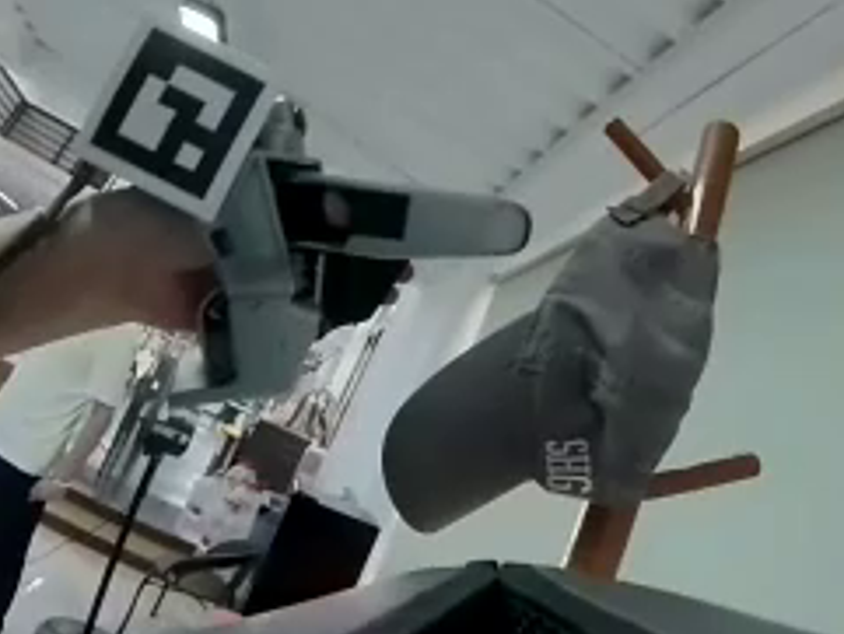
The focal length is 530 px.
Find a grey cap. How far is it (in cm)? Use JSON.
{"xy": [576, 397], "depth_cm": 30.5}
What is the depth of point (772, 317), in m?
1.222
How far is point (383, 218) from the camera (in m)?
0.218
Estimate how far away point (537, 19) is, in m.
1.887
